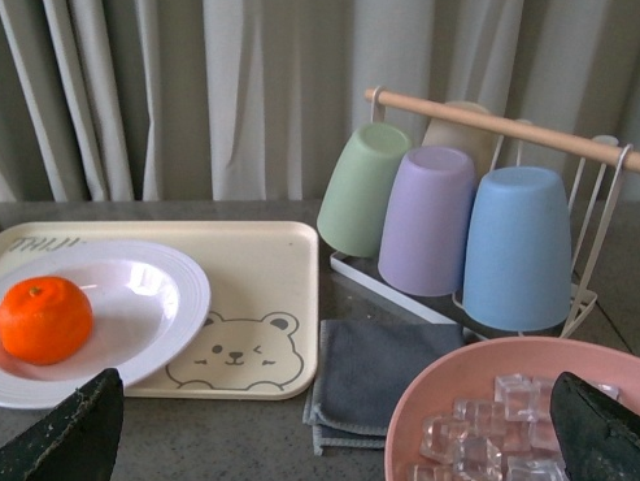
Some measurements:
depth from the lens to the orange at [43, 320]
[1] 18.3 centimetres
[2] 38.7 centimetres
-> 2
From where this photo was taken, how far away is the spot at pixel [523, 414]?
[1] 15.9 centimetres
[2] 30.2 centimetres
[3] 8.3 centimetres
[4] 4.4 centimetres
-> 2
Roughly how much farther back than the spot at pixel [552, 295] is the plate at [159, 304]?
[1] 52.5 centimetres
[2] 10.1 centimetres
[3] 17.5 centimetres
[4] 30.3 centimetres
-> 2
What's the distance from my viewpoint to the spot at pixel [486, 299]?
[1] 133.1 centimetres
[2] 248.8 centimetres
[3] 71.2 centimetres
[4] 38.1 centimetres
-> 4
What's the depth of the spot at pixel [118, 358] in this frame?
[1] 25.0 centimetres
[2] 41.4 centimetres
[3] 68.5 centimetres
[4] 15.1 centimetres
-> 2
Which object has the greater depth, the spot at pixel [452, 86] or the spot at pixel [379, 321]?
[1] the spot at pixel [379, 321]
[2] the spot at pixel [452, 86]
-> 2
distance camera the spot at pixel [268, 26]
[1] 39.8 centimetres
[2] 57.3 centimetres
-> 2
